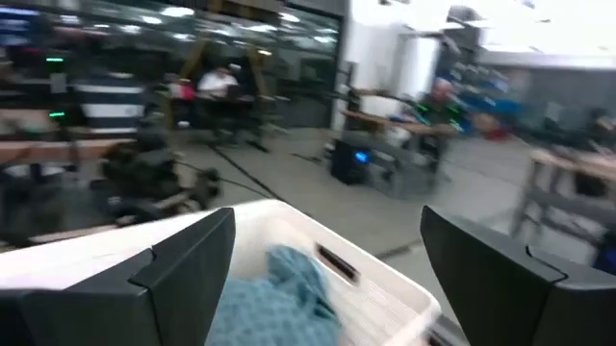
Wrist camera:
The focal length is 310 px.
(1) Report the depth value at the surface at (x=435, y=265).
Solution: Approx. 99 millimetres.
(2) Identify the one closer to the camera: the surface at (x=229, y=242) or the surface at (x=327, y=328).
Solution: The surface at (x=229, y=242).
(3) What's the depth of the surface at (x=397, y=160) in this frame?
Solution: Approx. 3116 millimetres.
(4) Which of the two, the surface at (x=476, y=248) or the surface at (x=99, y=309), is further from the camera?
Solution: The surface at (x=476, y=248).
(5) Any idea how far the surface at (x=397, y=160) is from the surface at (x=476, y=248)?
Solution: Approx. 3156 millimetres.
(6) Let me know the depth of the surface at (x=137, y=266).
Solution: Approx. 65 millimetres.
